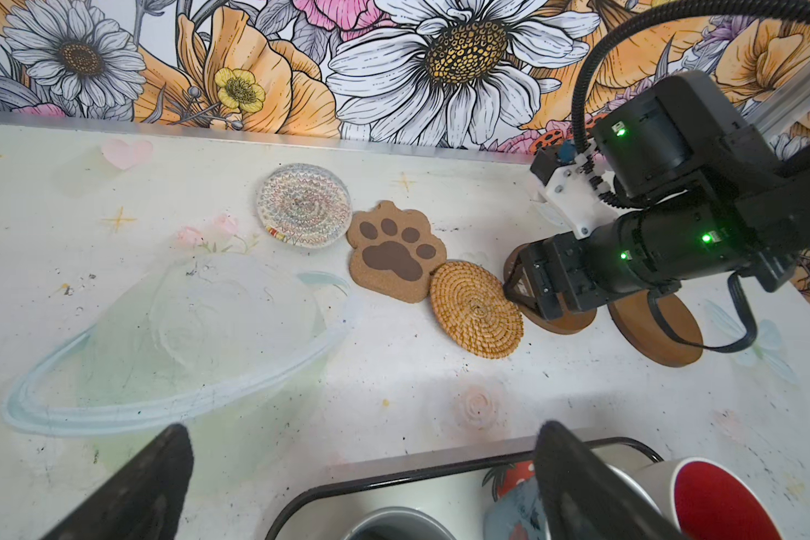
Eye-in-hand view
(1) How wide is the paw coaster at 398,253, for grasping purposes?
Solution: Around 11.1cm, I'd say.
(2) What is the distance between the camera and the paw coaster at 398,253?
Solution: Looks like 41.6cm.
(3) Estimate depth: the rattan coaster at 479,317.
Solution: Roughly 38.4cm.
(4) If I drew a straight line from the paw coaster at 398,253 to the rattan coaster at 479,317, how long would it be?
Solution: They're about 10.6cm apart.
